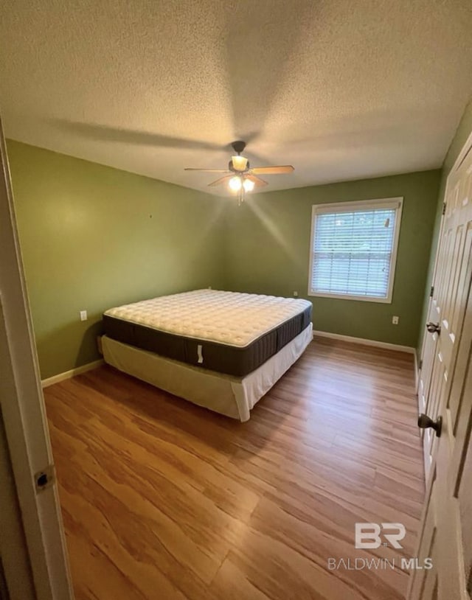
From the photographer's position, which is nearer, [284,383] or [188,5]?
[188,5]

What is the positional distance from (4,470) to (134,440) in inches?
65.2

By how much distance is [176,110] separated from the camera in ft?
5.92

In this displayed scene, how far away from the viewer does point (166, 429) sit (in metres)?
2.03

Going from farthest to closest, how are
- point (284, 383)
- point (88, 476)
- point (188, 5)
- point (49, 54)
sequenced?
point (284, 383) → point (88, 476) → point (49, 54) → point (188, 5)

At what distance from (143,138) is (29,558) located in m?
2.71

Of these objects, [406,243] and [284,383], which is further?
[406,243]

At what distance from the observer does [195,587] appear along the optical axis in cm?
110

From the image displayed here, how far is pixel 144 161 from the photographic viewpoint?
2.89 m

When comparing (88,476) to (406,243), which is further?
(406,243)

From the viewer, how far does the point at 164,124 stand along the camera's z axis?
2.02m

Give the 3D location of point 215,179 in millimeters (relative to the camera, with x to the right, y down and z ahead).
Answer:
(-290, -1723, 3580)

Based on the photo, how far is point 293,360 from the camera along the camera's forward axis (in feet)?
9.55

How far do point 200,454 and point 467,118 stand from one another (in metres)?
2.96

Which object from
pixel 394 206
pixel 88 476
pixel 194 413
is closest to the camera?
pixel 88 476

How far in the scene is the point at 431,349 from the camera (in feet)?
6.15

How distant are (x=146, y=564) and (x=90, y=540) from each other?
330 millimetres

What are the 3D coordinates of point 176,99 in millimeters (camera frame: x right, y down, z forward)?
(-400, -1348, 1688)

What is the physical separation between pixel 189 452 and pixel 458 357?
1713mm

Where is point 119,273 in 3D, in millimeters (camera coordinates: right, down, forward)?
(-1534, -346, 3311)

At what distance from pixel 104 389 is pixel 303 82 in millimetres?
3072

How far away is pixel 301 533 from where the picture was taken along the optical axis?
130 centimetres

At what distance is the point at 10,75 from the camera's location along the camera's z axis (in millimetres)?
1442
